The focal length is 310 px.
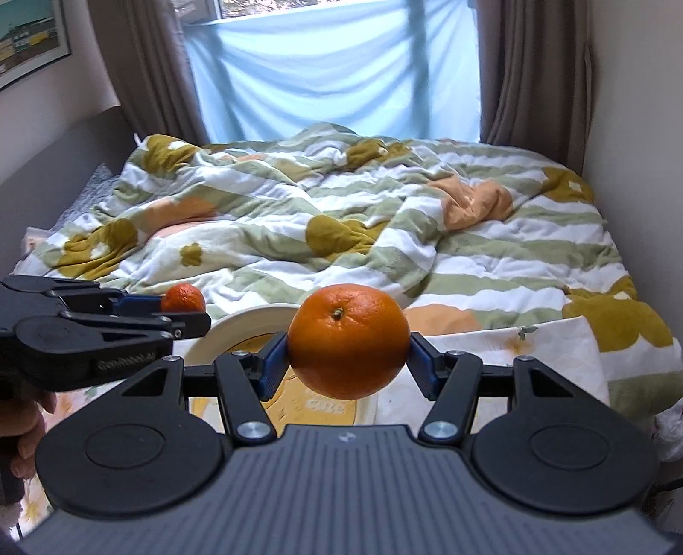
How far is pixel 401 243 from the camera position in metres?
0.609

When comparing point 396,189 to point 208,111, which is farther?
point 208,111

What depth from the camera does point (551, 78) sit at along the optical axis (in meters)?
0.851

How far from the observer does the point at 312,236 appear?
2.257 ft

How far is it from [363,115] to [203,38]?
34.57 inches

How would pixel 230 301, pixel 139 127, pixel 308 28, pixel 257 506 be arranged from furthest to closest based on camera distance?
pixel 139 127, pixel 308 28, pixel 230 301, pixel 257 506

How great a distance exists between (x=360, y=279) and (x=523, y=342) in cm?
30.7

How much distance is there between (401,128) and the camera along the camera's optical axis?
131.1 centimetres

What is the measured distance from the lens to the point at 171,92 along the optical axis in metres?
1.144

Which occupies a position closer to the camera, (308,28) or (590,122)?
(590,122)

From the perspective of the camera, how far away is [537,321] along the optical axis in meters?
0.428

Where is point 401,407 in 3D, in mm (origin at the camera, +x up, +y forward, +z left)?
(-127, 255, -49)

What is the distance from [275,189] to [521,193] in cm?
67.5

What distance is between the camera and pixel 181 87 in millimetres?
1134

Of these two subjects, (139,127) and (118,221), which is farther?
(139,127)

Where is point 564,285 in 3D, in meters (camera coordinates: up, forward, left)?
(-0.045, 0.510, -0.424)

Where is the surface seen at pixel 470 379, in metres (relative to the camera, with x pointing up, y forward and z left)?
(-0.032, 0.078, -0.034)

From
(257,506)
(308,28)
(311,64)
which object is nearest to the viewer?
(257,506)

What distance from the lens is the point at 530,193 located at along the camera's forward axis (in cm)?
75.6

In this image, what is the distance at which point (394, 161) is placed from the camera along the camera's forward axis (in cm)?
93.3

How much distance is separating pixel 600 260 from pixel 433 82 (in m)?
0.990

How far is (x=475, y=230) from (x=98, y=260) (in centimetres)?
108.9

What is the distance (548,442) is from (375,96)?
141.3 centimetres
